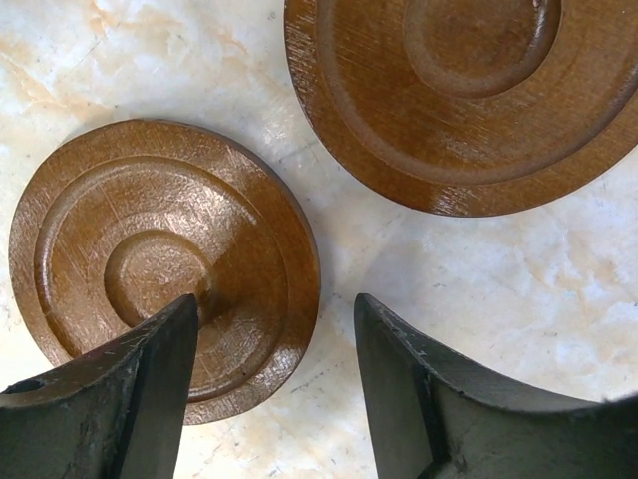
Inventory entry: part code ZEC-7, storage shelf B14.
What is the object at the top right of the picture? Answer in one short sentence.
It is a round, brown disc with ring-shaped grooves, like a wooden coaster.
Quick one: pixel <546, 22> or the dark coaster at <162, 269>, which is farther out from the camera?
The dark coaster at <162, 269>
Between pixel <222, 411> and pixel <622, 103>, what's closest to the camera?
Pixel <622, 103>
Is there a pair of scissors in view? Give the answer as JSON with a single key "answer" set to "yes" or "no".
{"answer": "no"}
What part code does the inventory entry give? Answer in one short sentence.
The part code is ZEC-7.
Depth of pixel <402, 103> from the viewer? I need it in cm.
Roughly 12.6 cm
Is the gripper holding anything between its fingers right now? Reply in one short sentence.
No, there is nothing held between the gripper's fingers.
